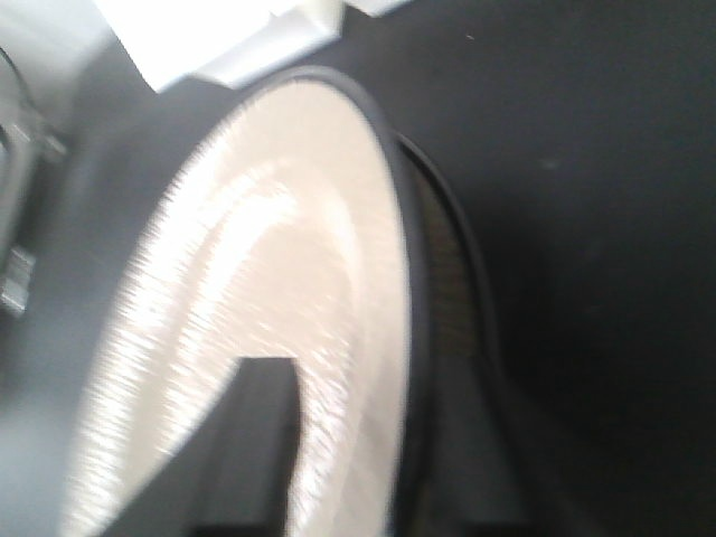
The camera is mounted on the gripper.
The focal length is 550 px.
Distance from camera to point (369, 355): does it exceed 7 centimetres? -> Yep.
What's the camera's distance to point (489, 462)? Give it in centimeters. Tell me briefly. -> From where the picture was taken, point (489, 462) is about 7.7 centimetres away.
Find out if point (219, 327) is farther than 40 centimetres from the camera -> Nope.
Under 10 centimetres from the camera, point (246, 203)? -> Nope.
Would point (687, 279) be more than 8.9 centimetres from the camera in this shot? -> Yep.
